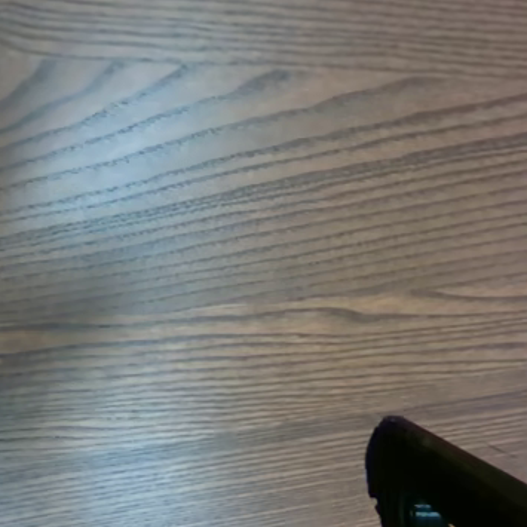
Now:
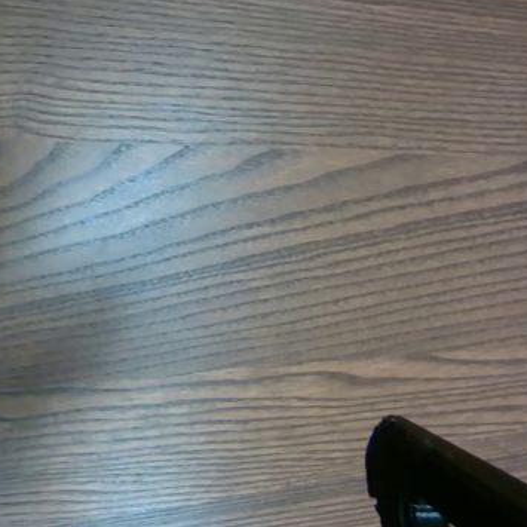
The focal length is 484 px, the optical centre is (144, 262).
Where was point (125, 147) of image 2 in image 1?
[117, 66]
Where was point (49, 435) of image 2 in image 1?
[42, 372]
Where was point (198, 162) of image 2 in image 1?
[196, 83]
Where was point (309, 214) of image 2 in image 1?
[314, 141]
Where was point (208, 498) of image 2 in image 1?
[206, 434]
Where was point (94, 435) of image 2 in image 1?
[88, 372]
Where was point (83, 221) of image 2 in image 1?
[74, 147]
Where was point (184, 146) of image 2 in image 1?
[182, 65]
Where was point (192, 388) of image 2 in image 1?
[189, 324]
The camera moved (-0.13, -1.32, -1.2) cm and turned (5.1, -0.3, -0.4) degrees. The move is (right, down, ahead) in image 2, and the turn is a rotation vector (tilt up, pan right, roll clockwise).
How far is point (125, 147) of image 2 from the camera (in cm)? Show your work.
Same point in image 1: (117, 66)
Lens distortion: small
With the camera's turn undone = (117, 66) rotated by (-5.1, 0.3, 0.4) degrees = (122, 114)
Shift in y = 114 − 147 = -33 px
Pixels from centre = 114 − 262 = -148 px
Depth = (focal length × move down − pixels from centre × move ahead) ÷ shift = (484 × (-1.32) − (-148) × (-1.2)) ÷ (-33) = (-638.88 − 177.6) ÷ (-33) = -816.48 ÷ (-33) = 24.7 cm
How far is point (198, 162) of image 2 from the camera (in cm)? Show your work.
Same point in image 1: (196, 83)
Lens distortion: small
With the camera's turn undone = (196, 83) rotated by (-5.1, 0.3, 0.4) degrees = (198, 131)
Shift in y = 131 − 162 = -31 px
Pixels from centre = 131 − 262 = -131 px
Depth = (focal length × move down − pixels from centre × move ahead) ÷ shift = (484 × (-1.32) − (-131) × (-1.2)) ÷ (-31) = (-638.88 − 157.2) ÷ (-31) = -796.08 ÷ (-31) = 25.7 cm
